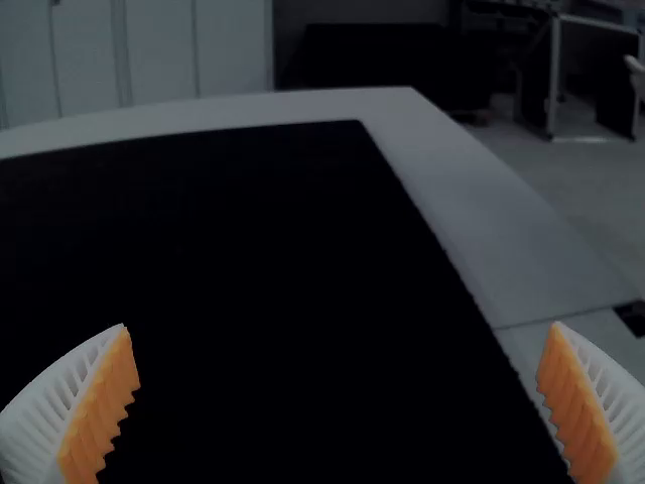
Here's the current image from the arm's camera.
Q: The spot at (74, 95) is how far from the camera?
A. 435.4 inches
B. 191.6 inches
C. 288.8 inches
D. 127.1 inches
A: D.
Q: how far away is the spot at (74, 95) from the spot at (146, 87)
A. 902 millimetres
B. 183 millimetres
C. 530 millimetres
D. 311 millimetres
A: C.
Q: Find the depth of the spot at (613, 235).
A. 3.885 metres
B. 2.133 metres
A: B.
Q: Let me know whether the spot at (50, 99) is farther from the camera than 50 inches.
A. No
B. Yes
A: B.
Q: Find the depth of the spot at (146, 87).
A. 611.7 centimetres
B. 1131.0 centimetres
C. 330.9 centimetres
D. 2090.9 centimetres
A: C.
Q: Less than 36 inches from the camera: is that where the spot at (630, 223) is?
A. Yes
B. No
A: B.
